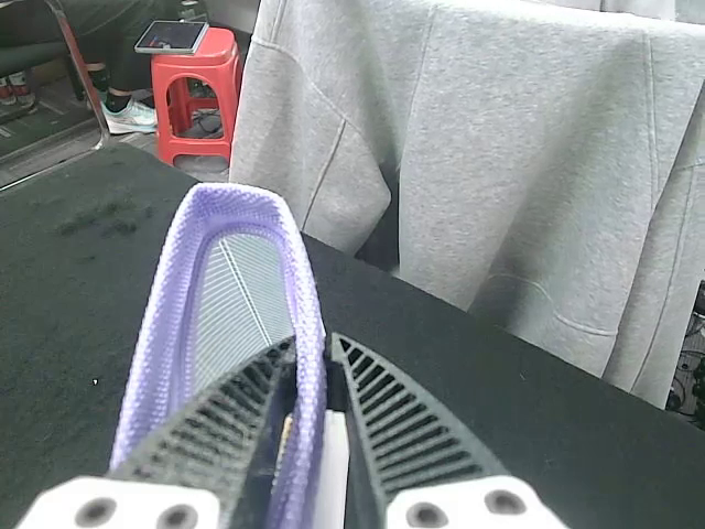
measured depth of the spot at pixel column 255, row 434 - 0.097 meters
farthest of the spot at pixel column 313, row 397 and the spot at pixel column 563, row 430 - the spot at pixel column 563, row 430
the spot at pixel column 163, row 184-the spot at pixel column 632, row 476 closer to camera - the spot at pixel column 632, row 476
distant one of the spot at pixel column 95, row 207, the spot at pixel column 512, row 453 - the spot at pixel column 95, row 207
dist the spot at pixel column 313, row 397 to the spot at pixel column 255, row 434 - 0.030 meters
